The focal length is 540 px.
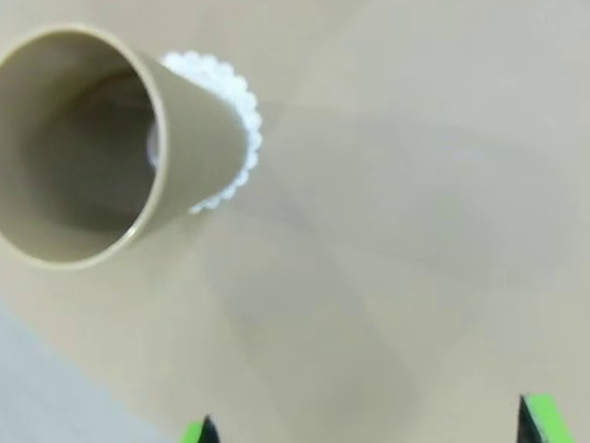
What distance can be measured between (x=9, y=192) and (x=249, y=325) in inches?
7.25

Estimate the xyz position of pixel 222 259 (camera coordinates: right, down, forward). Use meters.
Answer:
(-0.045, 0.023, 0.338)

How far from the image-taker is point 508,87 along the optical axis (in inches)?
11.77

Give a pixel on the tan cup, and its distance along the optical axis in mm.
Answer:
(84, 146), 259 mm

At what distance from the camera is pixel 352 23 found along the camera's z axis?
0.307 m

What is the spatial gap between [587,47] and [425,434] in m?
0.269

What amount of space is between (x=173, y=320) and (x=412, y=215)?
167 millimetres

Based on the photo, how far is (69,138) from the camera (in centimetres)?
24.2

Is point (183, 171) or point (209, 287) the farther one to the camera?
point (209, 287)

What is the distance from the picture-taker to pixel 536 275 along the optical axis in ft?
1.022

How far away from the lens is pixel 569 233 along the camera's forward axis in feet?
1.000

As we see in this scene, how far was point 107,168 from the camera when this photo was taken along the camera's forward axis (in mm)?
282

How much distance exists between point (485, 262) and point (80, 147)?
0.776ft

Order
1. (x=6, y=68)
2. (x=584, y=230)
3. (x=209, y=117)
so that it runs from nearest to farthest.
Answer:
1. (x=6, y=68)
2. (x=209, y=117)
3. (x=584, y=230)

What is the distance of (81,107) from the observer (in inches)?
9.74

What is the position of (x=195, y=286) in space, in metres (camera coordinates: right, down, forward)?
(-0.063, 0.041, 0.343)

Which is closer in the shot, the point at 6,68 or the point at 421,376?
the point at 6,68

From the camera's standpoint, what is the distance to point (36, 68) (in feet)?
0.615
